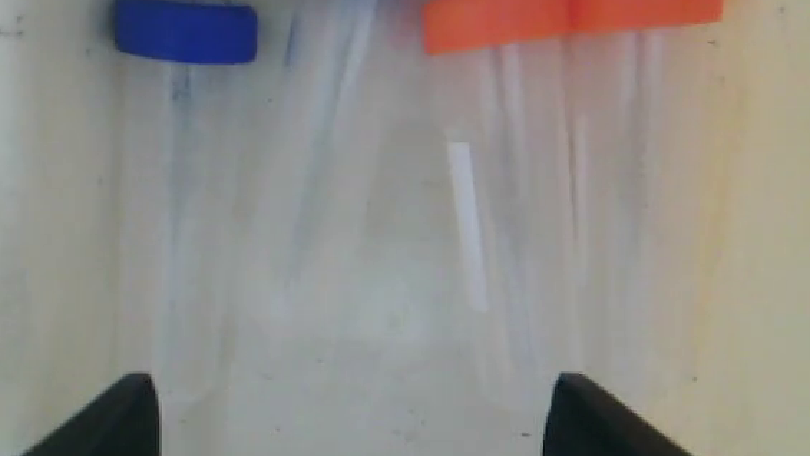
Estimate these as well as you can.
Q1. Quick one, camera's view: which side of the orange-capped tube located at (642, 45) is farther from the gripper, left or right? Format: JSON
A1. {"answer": "right"}

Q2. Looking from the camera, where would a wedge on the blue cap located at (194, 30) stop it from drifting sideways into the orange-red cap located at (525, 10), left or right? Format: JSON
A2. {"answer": "right"}

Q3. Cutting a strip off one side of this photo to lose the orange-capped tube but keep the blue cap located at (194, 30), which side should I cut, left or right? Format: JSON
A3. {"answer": "right"}

